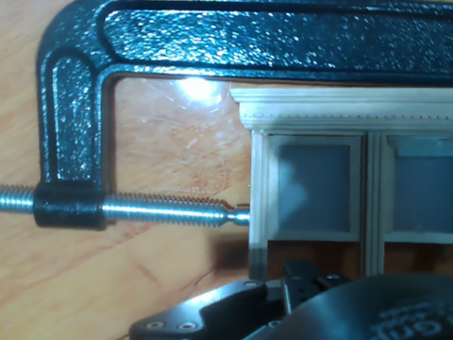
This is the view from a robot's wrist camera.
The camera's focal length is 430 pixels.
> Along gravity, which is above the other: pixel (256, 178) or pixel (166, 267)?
Pixel (256, 178).
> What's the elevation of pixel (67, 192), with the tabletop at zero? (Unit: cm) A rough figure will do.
2 centimetres.
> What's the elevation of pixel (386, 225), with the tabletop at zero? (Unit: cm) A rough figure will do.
3 centimetres.
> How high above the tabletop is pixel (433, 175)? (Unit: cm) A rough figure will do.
2 centimetres.
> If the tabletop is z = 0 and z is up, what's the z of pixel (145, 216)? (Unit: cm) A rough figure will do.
2 centimetres.
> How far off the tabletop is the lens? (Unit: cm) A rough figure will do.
26 centimetres.
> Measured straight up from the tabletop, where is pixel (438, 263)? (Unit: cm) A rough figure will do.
0 centimetres.
